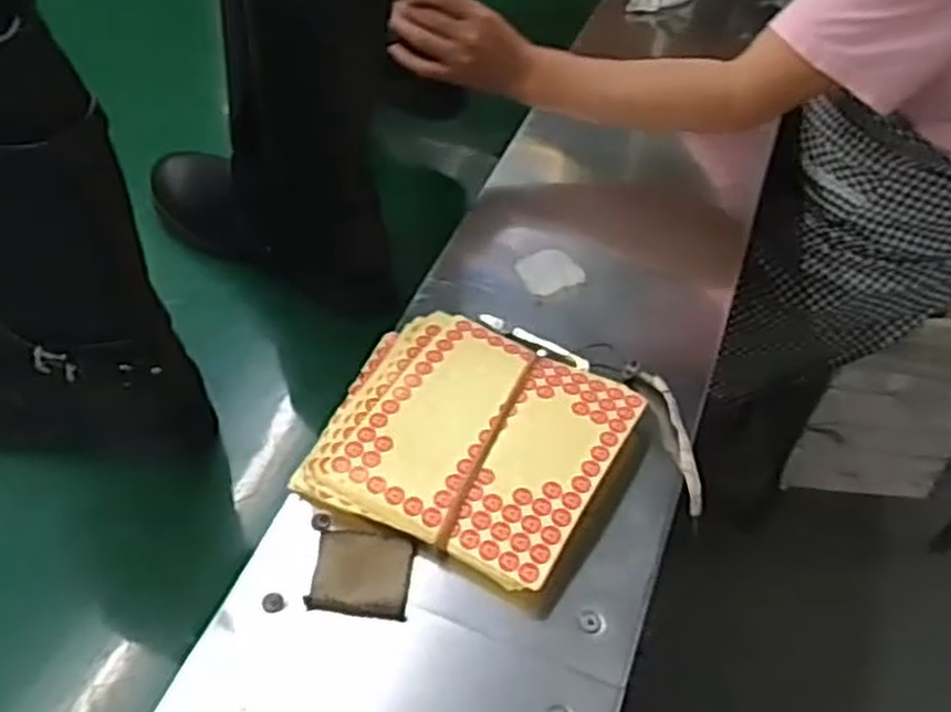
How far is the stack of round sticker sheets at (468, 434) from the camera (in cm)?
58.8
